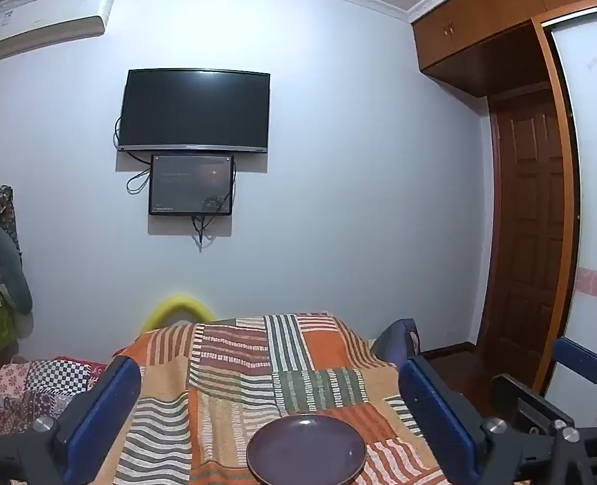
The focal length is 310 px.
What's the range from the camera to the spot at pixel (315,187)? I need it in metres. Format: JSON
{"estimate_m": 1.61}
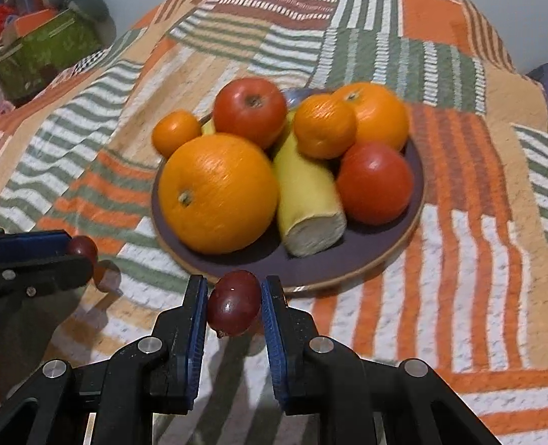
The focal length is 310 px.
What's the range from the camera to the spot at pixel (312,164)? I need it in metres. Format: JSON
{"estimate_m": 0.18}
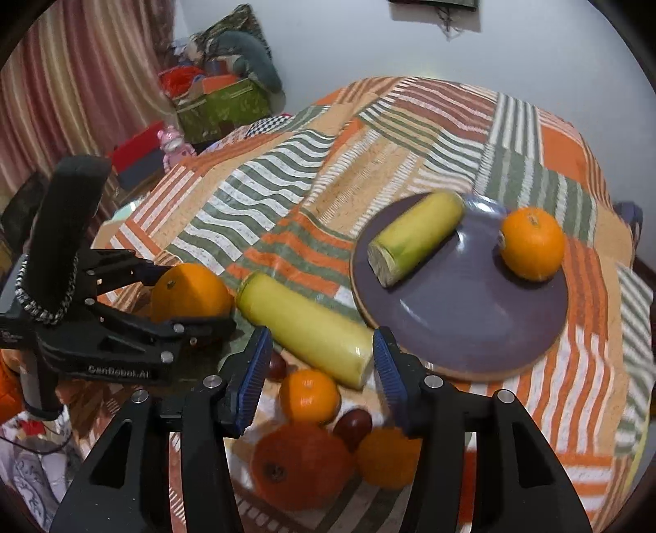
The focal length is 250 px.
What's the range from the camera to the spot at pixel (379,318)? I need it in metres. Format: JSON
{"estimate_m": 0.16}
